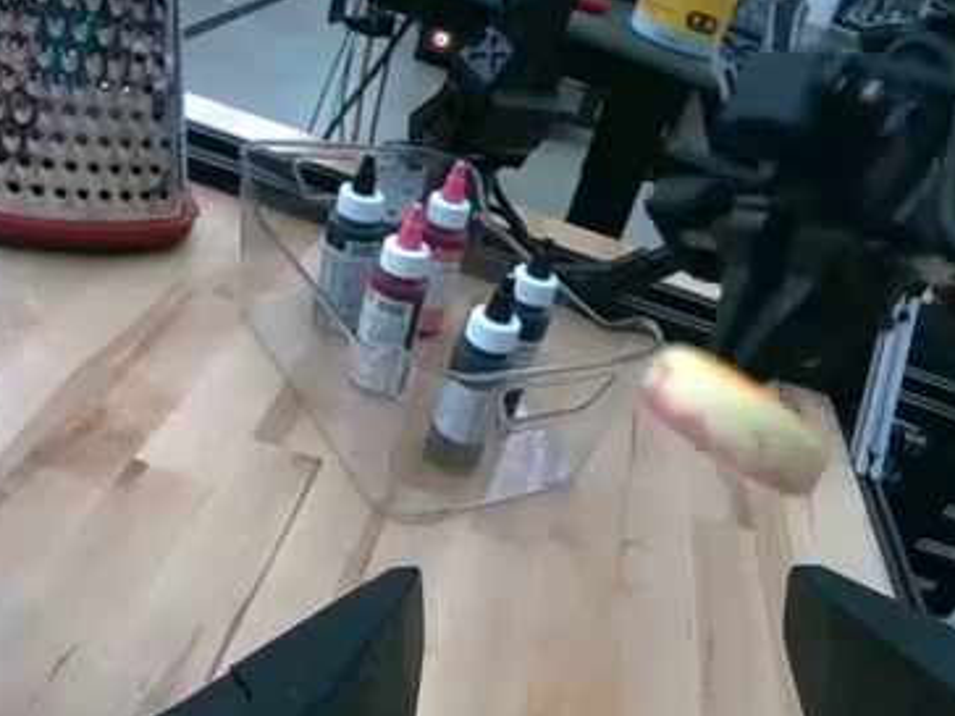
> How wide does the pale round bun at 717,405 measure? (Unit: centimeters)
About 3.2 centimeters across.
> How far into the scene is the pale round bun at 717,405, counting from the camera? (Unit: centimeters)
Estimated at 32.1 centimeters.
> Estimate the actual length of the pale round bun at 717,405. (Unit: centimeters)
7.9 centimeters or so.
